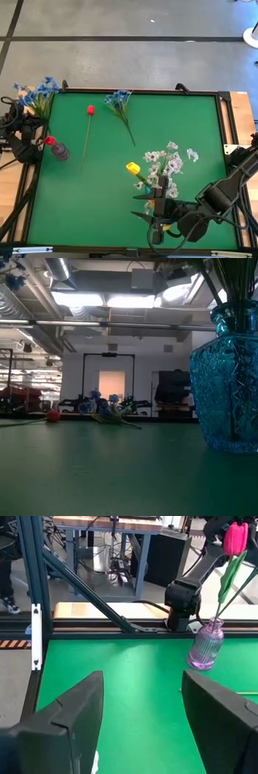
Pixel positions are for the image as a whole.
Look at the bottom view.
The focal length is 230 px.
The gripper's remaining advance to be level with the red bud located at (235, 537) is 35 cm.
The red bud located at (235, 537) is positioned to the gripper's right.
